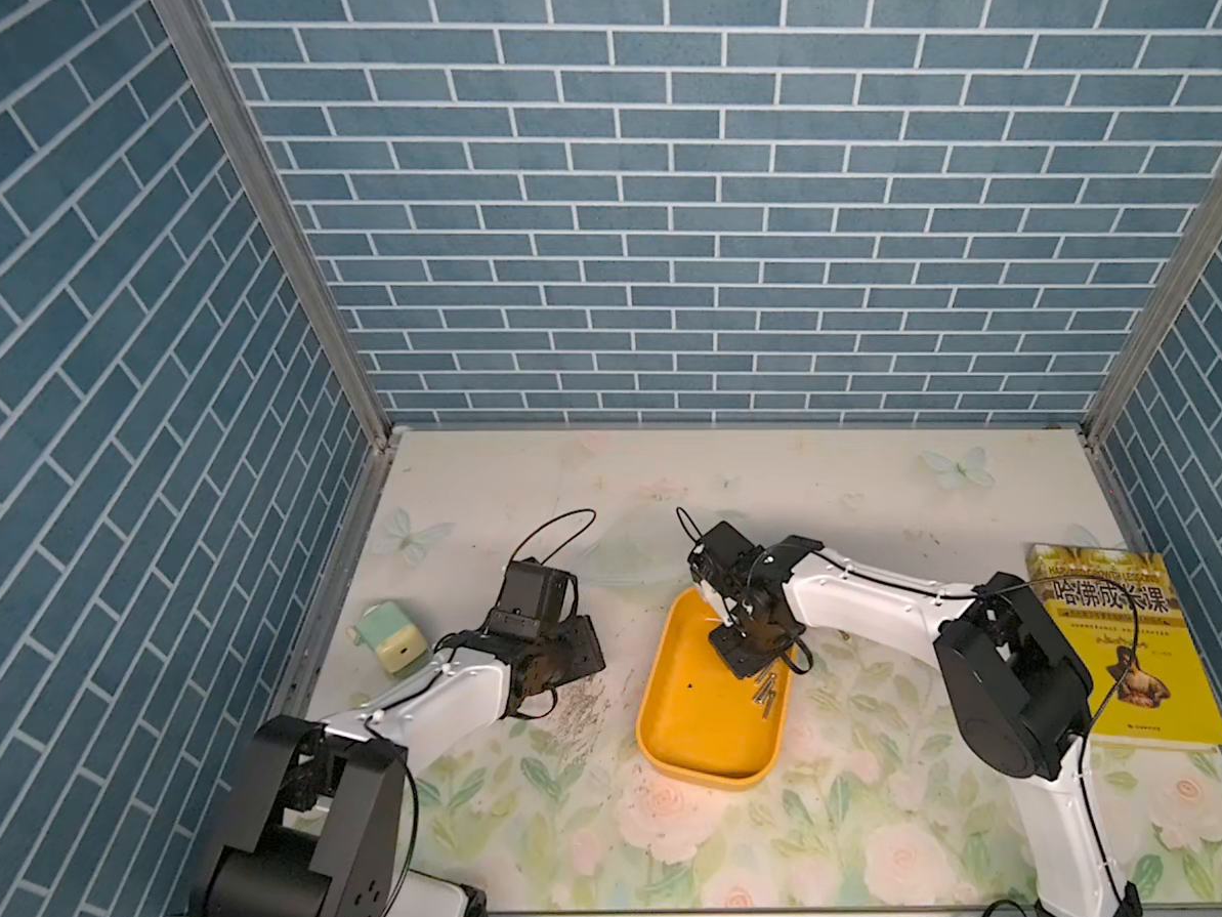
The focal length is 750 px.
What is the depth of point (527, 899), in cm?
79.7
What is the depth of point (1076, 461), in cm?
121.3
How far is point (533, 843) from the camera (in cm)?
82.7
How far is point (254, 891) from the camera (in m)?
0.433
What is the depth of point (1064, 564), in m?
1.029
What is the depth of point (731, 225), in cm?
99.5
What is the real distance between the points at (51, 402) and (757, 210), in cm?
76.5
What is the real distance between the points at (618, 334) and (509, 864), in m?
0.719
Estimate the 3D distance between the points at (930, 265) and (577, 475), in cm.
60.0
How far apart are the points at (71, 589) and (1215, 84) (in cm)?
128.0
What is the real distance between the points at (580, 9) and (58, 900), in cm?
97.2
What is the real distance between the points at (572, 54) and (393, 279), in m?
0.409
